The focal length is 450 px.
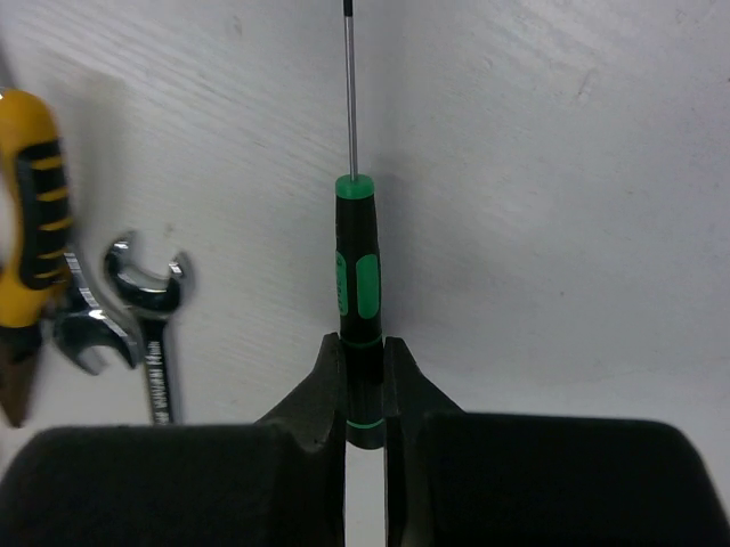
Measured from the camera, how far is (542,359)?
0.160 metres

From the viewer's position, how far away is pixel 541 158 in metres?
0.122

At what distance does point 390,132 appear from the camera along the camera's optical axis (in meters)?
0.121

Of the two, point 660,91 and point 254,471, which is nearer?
point 254,471

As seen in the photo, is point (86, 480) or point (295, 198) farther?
point (295, 198)

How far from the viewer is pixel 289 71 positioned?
0.377ft

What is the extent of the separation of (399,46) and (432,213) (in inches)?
1.81

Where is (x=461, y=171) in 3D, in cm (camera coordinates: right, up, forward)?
(2.5, 2.9, 12.6)

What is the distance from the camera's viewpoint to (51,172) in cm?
11.5

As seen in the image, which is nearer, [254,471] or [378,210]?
[254,471]

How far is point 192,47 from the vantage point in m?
0.113

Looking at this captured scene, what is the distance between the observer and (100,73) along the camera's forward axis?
118 mm

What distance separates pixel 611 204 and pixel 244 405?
15.3 centimetres

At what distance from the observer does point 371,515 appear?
0.221 metres

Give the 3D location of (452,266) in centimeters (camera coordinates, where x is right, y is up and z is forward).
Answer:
(2.6, 0.3, 14.2)

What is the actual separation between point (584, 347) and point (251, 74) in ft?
0.447

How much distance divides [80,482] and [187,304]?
0.439 ft
